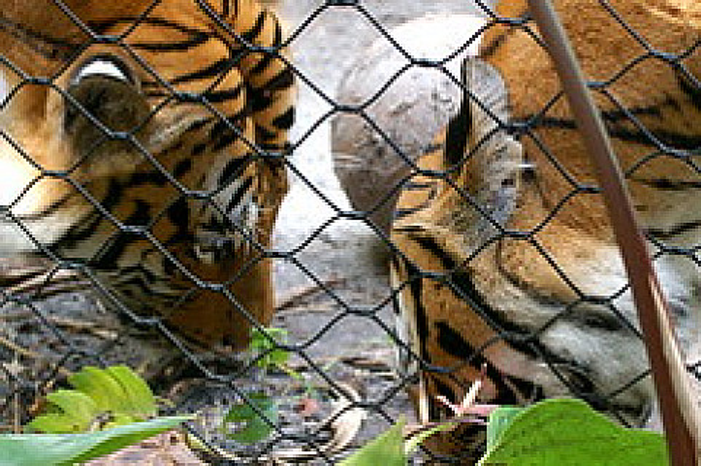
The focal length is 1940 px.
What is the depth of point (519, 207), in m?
1.23
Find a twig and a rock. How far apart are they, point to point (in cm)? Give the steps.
Twig: pixel (306, 293), depth ≈ 187.4 cm
Rock: pixel (397, 107), depth ≈ 187.0 cm
Gap across the image ≈ 20.0 cm
Depth gap = 187.4 − 187.0 = 0.4 cm
Total distance = √(gap across the image² + depth gap²) = √(20.0² + 0.4²) = 20.0 cm
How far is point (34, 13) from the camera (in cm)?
140.2
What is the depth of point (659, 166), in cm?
121.7
